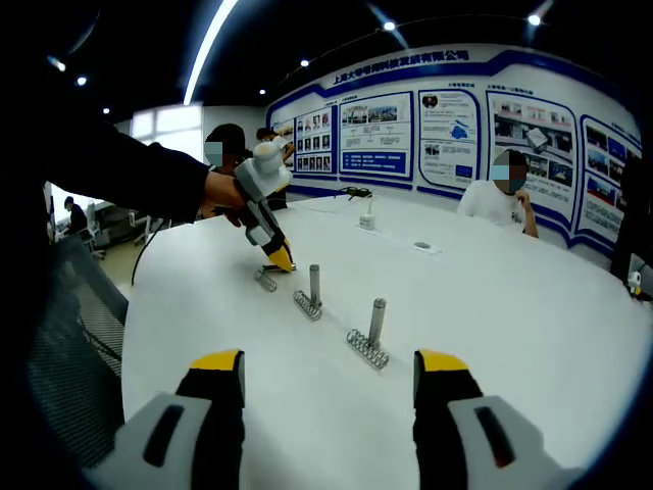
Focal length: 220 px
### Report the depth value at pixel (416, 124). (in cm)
187.9

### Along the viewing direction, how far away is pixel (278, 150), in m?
0.266

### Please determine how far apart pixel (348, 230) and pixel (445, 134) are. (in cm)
192.1

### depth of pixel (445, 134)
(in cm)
168.7

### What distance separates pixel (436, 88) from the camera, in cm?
153.7

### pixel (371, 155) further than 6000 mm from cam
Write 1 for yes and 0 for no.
0

